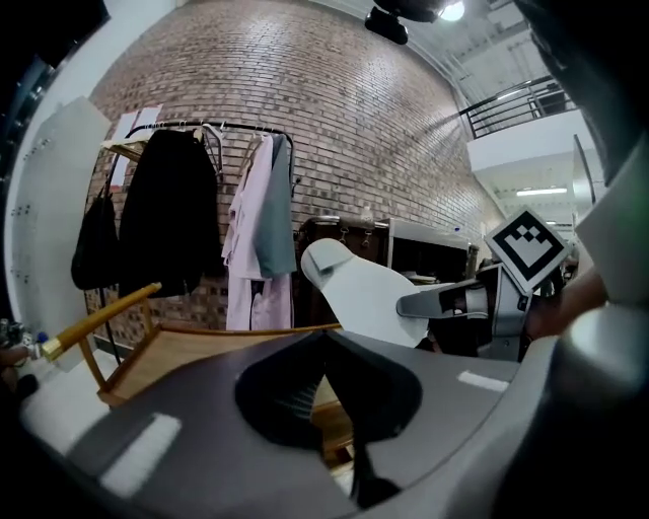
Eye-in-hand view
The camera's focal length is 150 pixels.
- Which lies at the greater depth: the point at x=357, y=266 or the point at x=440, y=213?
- the point at x=440, y=213
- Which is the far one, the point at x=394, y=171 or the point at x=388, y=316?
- the point at x=394, y=171
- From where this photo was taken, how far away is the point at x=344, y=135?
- about 98.8 cm
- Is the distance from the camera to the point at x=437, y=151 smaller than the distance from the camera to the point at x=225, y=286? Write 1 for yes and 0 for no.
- 0
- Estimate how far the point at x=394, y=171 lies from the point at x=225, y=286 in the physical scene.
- about 156.2 cm
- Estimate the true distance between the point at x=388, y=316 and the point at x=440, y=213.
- about 188.8 cm
